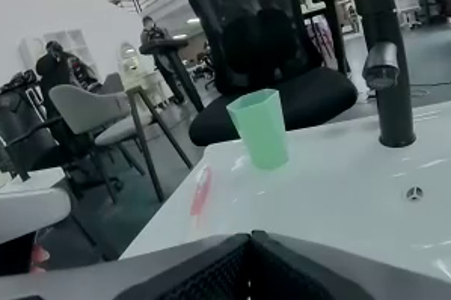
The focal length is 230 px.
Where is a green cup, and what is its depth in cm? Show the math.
Location: (258, 127)
Endpoints: (240, 137), (284, 124)
Apparent size = √((284 - 240)² + (137 - 124)²) = 46 px
Actual size ≈ 5.5 cm
Distance from the camera = focal length × actual size / apparent size = 230 × 5.5 / 46 = 27.5 cm
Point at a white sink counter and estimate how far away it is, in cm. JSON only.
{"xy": [311, 187], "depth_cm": 23.6}
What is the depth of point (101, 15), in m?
3.548
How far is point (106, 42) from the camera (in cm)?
351.8
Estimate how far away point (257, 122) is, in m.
0.265
